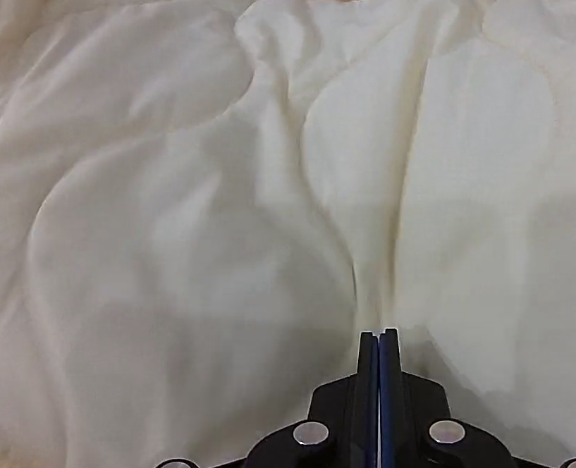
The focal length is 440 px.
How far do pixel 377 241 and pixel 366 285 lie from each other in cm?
1.7

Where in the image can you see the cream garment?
(380, 160)

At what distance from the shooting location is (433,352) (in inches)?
5.23

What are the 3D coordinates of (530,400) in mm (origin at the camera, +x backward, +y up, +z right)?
(-110, -52, 71)

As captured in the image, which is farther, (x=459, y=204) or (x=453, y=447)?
(x=459, y=204)

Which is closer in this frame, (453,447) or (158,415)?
(453,447)

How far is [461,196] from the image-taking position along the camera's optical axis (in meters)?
0.144

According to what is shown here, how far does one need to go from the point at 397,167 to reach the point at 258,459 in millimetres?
122

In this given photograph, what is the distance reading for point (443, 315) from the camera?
135 mm

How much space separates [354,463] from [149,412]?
0.091 m

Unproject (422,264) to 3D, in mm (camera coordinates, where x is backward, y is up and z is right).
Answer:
(-145, -11, 46)

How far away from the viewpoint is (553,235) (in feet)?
0.399

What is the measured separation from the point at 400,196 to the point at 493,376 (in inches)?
2.89

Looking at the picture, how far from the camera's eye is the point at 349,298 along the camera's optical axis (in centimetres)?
15.3

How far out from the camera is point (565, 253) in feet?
0.386

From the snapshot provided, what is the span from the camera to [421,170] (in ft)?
0.518

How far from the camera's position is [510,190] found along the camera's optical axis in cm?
13.6

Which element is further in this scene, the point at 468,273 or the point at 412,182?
the point at 412,182
